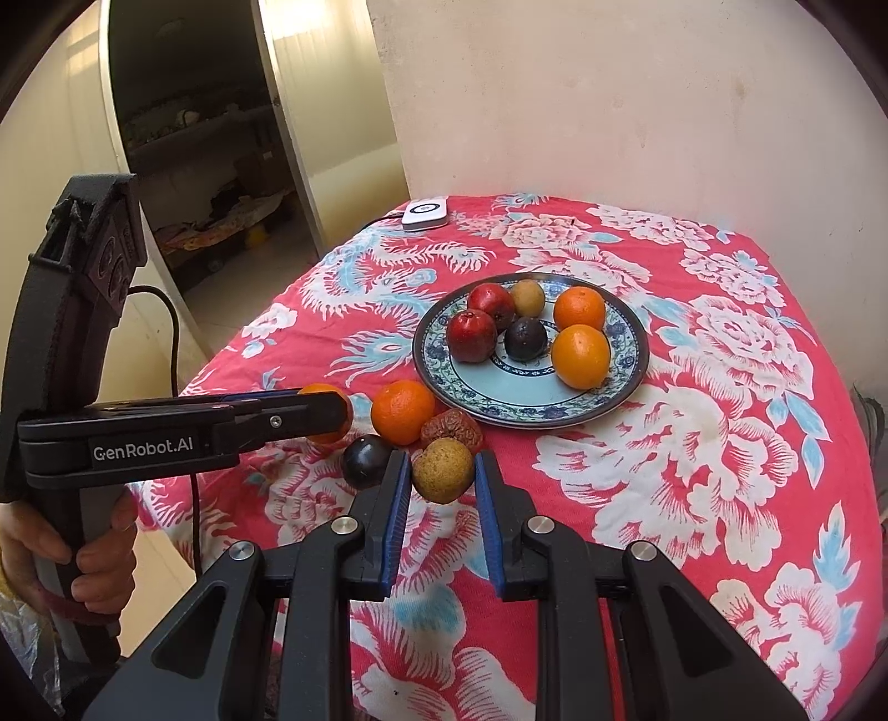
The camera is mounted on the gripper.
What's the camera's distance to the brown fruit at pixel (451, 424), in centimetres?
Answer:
The depth is 15.2 cm.
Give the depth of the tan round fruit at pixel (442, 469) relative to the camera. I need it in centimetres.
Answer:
The camera is 11.3 cm from the tan round fruit at pixel (442, 469).
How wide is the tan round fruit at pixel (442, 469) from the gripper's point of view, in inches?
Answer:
Probably around 0.9 in.
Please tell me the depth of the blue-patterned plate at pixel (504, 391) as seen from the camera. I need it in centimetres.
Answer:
It's about 19.1 cm away.
